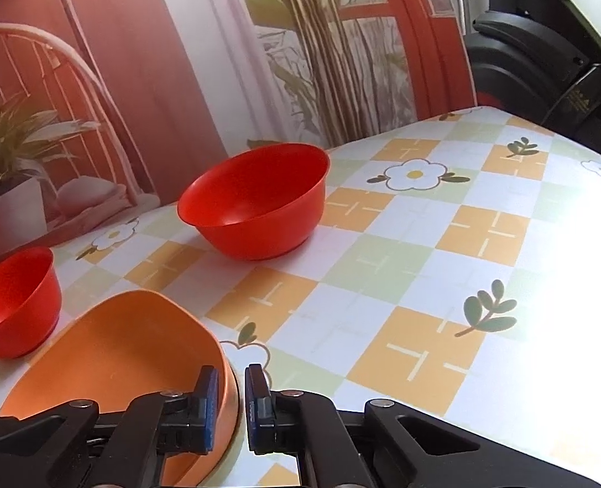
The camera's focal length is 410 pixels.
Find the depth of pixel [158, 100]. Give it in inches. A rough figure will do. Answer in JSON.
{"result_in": 20}
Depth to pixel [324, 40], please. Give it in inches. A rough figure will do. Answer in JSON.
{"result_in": 20}
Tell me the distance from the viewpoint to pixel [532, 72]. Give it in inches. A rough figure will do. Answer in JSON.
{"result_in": 21}
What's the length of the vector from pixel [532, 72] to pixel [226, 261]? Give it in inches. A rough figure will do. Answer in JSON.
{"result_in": 22}
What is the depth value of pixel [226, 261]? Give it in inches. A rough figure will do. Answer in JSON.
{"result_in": 13}
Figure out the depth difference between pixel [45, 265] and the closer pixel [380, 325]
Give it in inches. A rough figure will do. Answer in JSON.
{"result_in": 3}
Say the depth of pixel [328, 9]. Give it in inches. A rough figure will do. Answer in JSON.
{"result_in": 19}
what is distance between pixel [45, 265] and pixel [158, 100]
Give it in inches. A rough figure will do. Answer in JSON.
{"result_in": 11}
